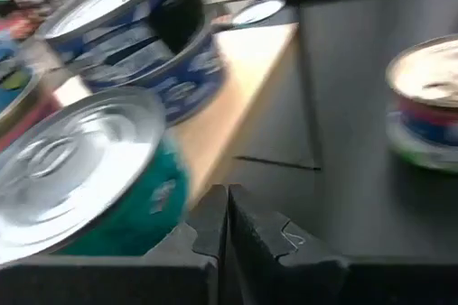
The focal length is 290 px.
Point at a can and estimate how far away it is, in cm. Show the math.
Location: (435, 73)
Edge pixels: (436, 39), (436, 168)
Apparent size = 168 − 39 = 129 px
True size ≈ 10.4 cm
Depth = focal length × true size ÷ apparent size = 290 × 10.4 ÷ 129 = 23.4 cm
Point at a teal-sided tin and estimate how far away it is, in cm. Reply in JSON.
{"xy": [82, 192], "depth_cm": 10.0}
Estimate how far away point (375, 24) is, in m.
0.407
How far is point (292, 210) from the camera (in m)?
0.262
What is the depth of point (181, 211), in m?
0.115
